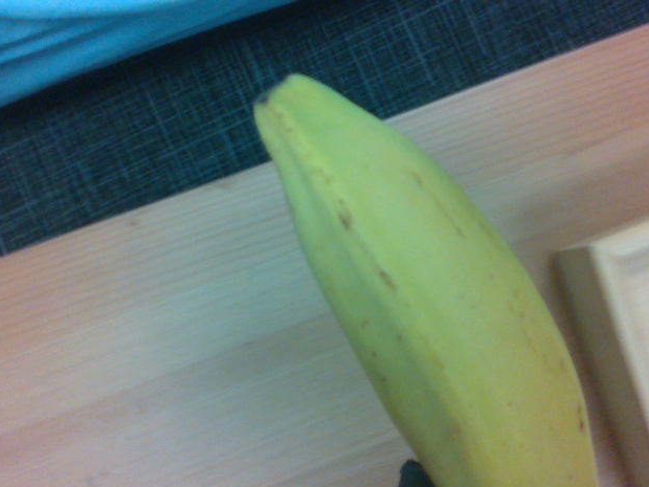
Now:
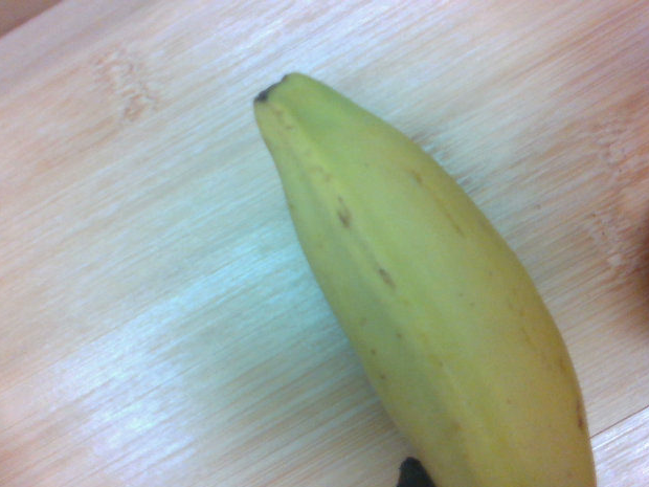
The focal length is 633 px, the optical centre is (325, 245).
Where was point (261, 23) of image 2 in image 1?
out of view
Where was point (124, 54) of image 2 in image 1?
out of view
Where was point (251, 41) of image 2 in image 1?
out of view
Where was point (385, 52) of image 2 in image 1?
out of view
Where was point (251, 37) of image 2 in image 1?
out of view
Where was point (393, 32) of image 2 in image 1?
out of view
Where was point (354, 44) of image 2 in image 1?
out of view
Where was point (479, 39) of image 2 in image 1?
out of view
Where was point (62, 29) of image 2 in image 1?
out of view
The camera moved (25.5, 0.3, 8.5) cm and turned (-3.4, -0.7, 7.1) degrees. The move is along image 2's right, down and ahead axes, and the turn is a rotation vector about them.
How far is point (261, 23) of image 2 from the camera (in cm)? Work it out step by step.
Match in image 1: out of view, so can't triangulate
Estimated depth ≈ 13.7 cm
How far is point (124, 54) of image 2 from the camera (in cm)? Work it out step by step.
Match in image 1: out of view, so can't triangulate
Estimated depth ≈ 13.8 cm
